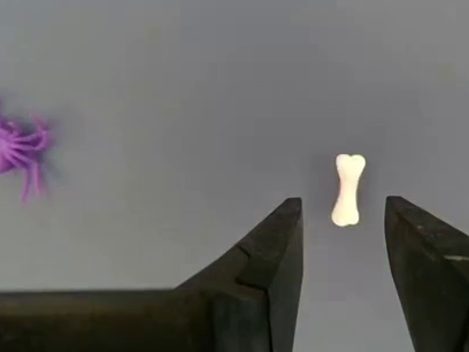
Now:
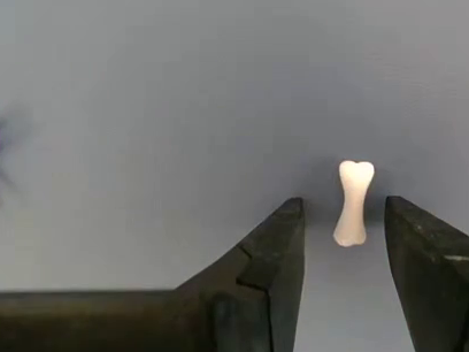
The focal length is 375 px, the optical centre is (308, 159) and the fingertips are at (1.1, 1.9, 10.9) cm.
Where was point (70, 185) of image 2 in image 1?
[109, 177]
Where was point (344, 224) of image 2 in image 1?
[340, 207]
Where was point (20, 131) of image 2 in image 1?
[67, 130]
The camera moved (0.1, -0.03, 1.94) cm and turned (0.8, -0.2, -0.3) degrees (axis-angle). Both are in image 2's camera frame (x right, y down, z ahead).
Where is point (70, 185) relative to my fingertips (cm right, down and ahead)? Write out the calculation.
In image 1: (109, 177)
Lens distortion: small
Without the rotation = (109, 177) rotated by (-0.8, 0.2, 0.3) degrees = (110, 181)
Shift in x = 110 - 70 = 40 px
Pixels from centre = 110 - 308 = -198 px
Depth = (focal length × move right - pixels from centre × move ahead) / shift = (375 × 0.1 - (-198) × 1.94) / 40 = (37.5 - (-384.12)) / 40 = 421.62 / 40 = 10.5 cm
Right of the camera = (x - centre x) × depth / focal length = (70 - 308) × 10.5 / 375 = -6.7 cm
Down from the camera = (y - centre y) × depth / focal length = (185 - 159) × 10.5 / 375 = 0.7 cm
From the fingertips = (right, down, depth) - fingertips = (-6.7, 0.7, 10.5) - (1.1, 1.9, 10.9) = (-7.8, -1.2, -0.4) cm
Between the fingers? no
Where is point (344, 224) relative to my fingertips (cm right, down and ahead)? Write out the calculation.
In image 1: (340, 207)
Lens distortion: small, but the shift is too small to rely on once the turn is undone
Depth by eye ≈ 10.8 cm
Right of the camera = (x - centre x) × depth / focal length = (344 - 308) × 10.8 / 375 = 1.0 cm
Down from the camera = (y - centre y) × depth / focal length = (224 - 159) × 10.8 / 375 = 1.9 cm
From the fingertips = (right, down, depth) - fingertips = (1.0, 1.9, 10.8) - (1.1, 1.9, 10.9) = (-0.1, 0.0, -0.1) cm
Between the fingers? yes
